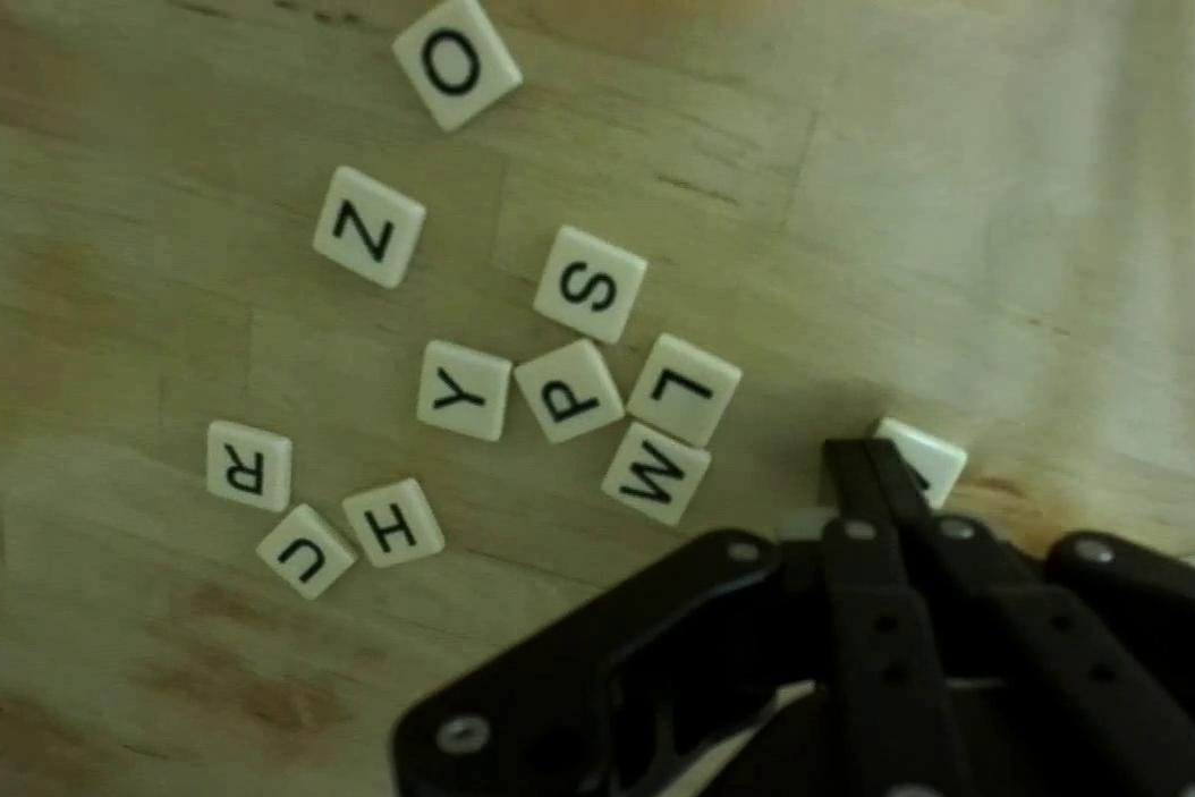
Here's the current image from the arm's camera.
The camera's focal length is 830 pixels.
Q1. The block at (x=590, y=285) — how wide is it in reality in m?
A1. 0.019 m

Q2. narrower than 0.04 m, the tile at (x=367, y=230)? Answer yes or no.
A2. yes

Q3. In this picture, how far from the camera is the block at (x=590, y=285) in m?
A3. 0.166 m

